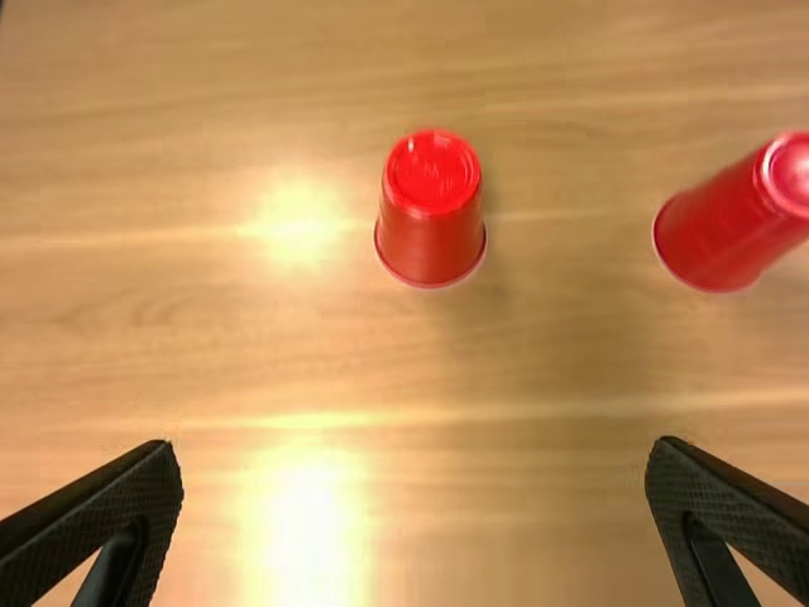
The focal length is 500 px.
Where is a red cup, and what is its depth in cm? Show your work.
Pixel: (431, 233)
Endpoints: (381, 208), (479, 208)
Size in pixels = 479 − 381 = 98 px
Real size ≈ 6.6 cm
Depth = focal length × real size / size in pixels = 500 × 6.6 / 98 = 33.7 cm
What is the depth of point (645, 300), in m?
0.404
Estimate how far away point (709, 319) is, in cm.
39.9
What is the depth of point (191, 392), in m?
0.396
